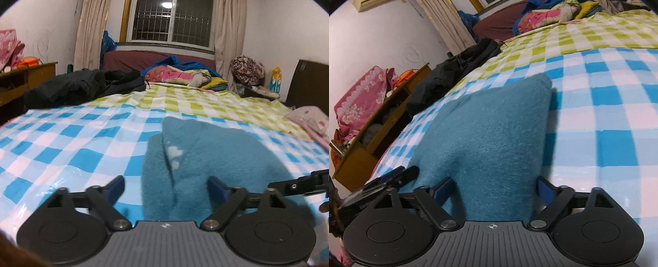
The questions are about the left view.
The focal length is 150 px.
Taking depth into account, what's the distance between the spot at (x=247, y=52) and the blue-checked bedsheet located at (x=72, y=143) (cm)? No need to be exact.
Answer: Between the spot at (x=247, y=52) and the blue-checked bedsheet located at (x=72, y=143), the distance is 251cm.
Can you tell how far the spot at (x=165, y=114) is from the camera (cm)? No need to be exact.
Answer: The distance between the lens and the spot at (x=165, y=114) is 50cm.
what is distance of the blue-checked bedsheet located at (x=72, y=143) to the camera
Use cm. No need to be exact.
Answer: From where the picture was taken, the blue-checked bedsheet located at (x=72, y=143) is about 30cm away.
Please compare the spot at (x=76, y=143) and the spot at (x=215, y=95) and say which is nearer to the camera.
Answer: Of the spot at (x=215, y=95) and the spot at (x=76, y=143), the one nearer the lens is the spot at (x=76, y=143).
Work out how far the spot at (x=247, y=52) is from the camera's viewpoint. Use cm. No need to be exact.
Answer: The camera's distance to the spot at (x=247, y=52) comes out to 181cm.
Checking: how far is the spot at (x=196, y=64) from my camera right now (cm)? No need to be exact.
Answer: Measured from the camera, the spot at (x=196, y=64) is 173cm away.
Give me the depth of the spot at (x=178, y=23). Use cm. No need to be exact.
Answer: The estimated depth of the spot at (x=178, y=23) from the camera is 179cm.
